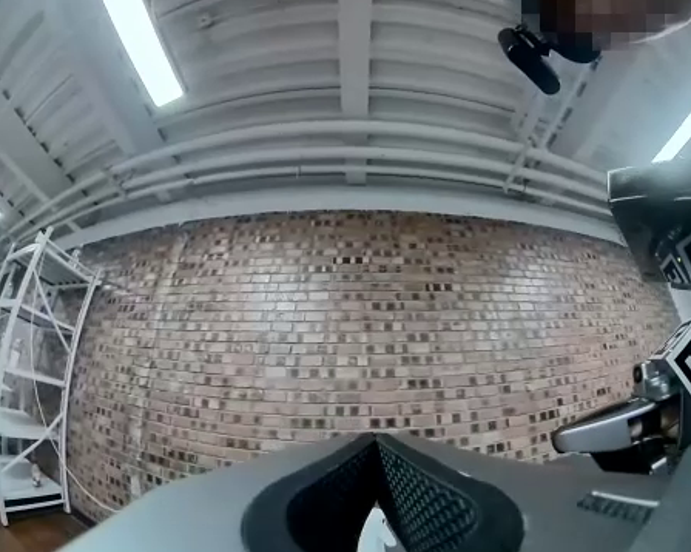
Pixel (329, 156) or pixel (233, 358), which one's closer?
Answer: Pixel (233, 358) sits closer.
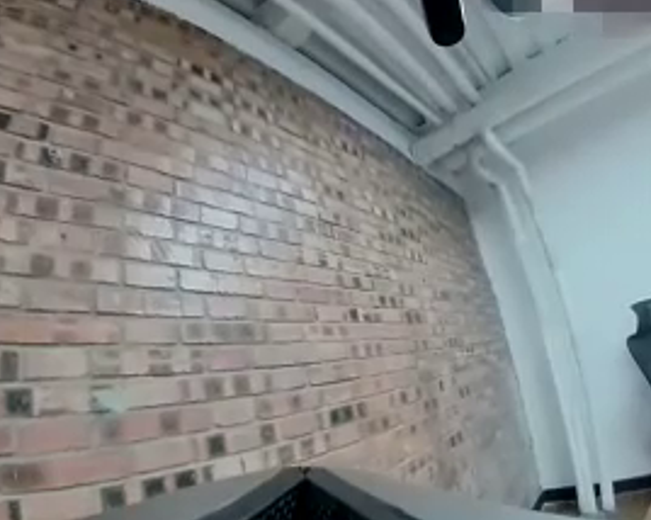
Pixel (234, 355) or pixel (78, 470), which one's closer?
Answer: Pixel (78, 470) sits closer.
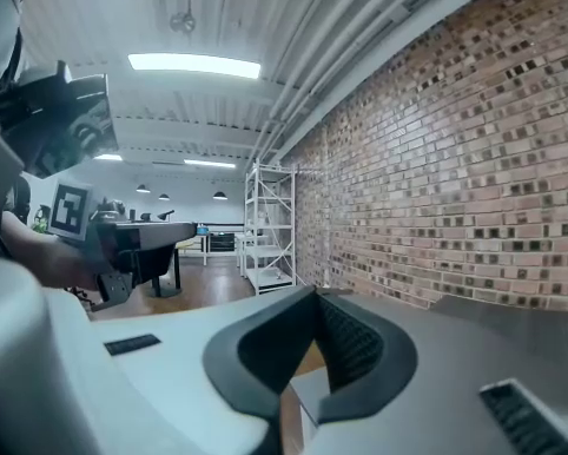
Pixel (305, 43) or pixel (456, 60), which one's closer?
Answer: Pixel (456, 60) sits closer.
